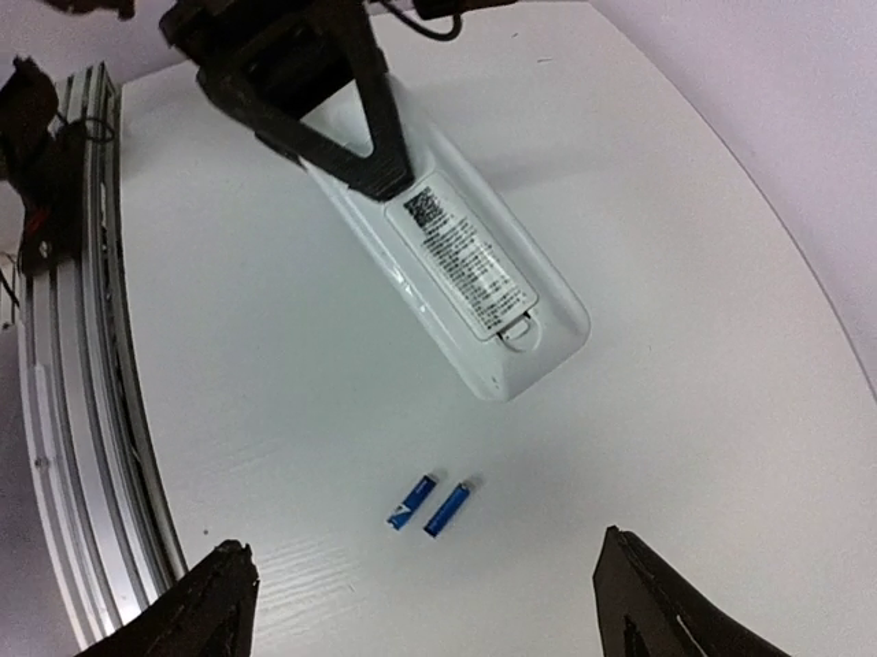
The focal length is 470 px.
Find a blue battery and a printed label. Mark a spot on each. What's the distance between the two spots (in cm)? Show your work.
Blue battery: pixel (400, 516), depth ≈ 30.2 cm
Printed label: pixel (467, 263), depth ≈ 15.2 cm
Difference in the image plane ≈ 15.2 cm
Depth difference = 30.2 - 15.2 = 15.0 cm
Total distance = √(difference in the image plane² + depth difference²) = √(15.2² + 15.0²) = 21.4 cm
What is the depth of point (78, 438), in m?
0.293
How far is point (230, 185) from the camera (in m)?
0.404
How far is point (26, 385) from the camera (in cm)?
30.0
